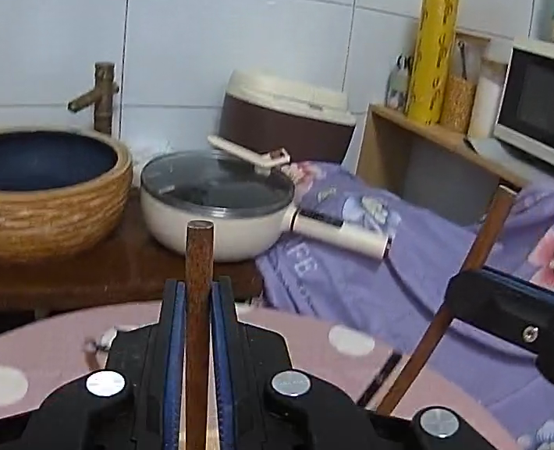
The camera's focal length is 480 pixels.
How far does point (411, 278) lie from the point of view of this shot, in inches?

33.7 in

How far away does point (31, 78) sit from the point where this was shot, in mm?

940 mm

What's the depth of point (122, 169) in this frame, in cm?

79.9 cm

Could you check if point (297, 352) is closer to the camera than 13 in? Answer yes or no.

No

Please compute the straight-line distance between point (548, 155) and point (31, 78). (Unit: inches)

45.8 in

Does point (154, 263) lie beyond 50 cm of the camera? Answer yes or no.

Yes

